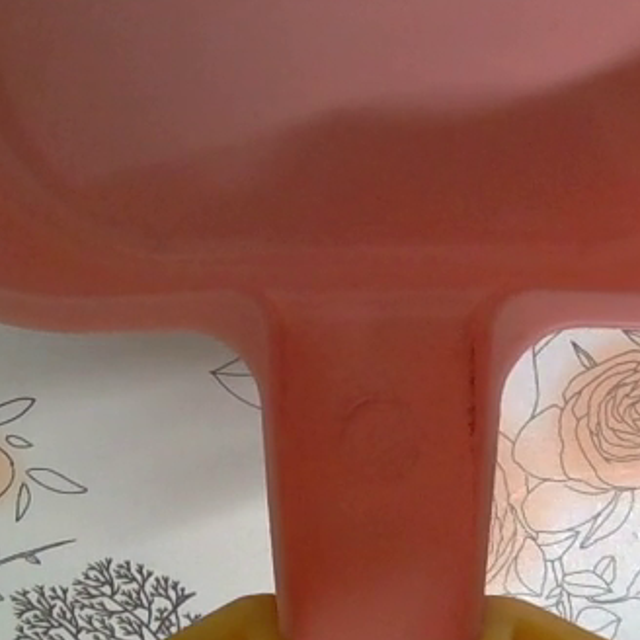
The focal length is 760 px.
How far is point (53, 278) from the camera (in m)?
0.091
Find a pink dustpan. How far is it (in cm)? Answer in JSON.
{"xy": [379, 137], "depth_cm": 11.2}
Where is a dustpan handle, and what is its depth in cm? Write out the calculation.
Location: (383, 389)
Edge pixels: (276, 561), (484, 561)
Span in pixels = 484 − 276 = 208 px
True span ≈ 2.1 cm
Distance from the camera = focal length × true span / span in pixels = 760 × 2.1 / 208 = 7.7 cm
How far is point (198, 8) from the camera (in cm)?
10.8
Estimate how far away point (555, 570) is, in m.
0.141
